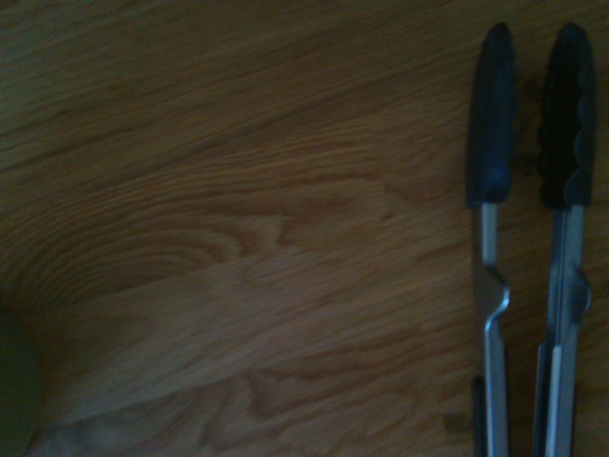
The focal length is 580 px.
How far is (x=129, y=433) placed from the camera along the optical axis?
26.1 cm

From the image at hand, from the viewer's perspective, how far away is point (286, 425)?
0.844 ft

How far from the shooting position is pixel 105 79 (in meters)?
0.280

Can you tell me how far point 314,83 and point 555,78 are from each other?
0.345 feet

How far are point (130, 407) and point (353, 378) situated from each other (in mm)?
101

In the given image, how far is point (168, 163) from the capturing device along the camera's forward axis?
27.5 cm

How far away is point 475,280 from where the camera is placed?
0.236m

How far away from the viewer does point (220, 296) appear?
26.6 centimetres

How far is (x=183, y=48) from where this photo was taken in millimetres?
282

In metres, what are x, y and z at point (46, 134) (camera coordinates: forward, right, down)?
(0.278, -0.124, -0.042)

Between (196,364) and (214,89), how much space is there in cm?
13.0

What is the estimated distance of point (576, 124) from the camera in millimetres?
229

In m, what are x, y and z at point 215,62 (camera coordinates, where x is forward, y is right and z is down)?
(0.281, -0.044, -0.078)

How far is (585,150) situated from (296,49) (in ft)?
0.450

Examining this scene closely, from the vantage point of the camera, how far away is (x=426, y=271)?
0.257 meters

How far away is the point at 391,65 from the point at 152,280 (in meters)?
0.151

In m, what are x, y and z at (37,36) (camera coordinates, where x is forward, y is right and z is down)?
(0.285, -0.131, -0.091)

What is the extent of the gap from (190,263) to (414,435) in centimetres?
12.6
